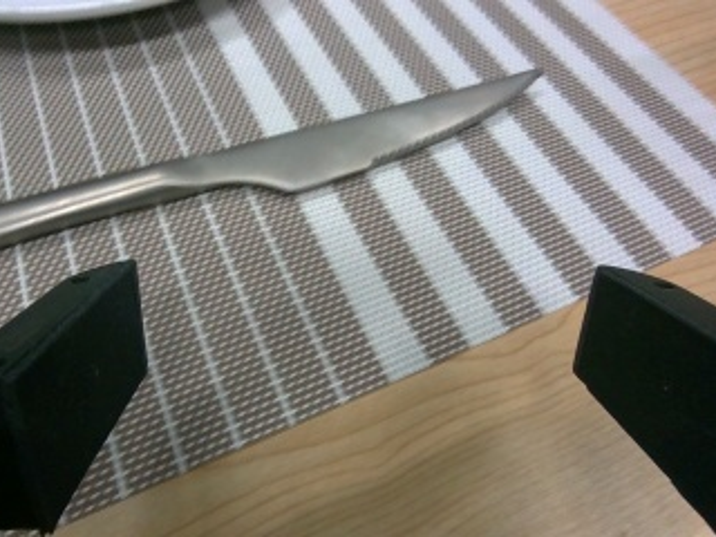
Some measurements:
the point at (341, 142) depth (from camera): 0.146 metres
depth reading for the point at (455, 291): 0.131 metres
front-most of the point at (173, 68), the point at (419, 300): the point at (419, 300)
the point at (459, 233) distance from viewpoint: 0.140 metres
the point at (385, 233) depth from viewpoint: 0.137 metres
